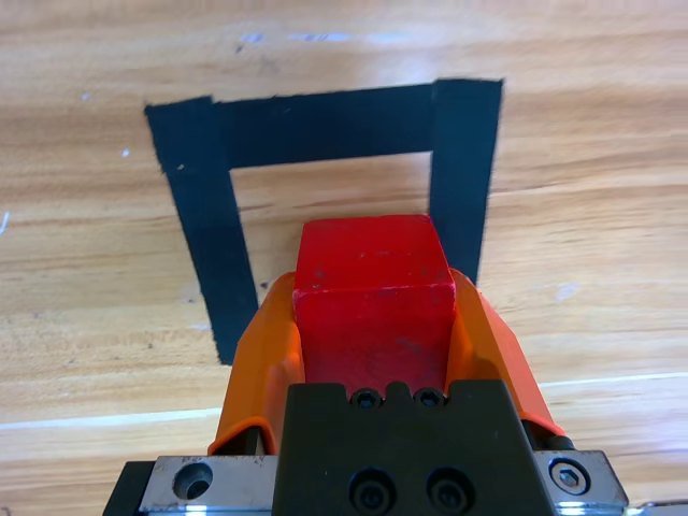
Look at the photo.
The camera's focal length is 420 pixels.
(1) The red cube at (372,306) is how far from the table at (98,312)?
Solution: 0.111 m
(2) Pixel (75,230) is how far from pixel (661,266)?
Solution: 0.209 m
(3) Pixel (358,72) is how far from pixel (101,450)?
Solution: 0.206 m
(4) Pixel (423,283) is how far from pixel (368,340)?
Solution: 0.022 m
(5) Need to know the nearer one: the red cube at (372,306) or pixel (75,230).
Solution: the red cube at (372,306)
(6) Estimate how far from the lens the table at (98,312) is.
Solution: 0.157 m
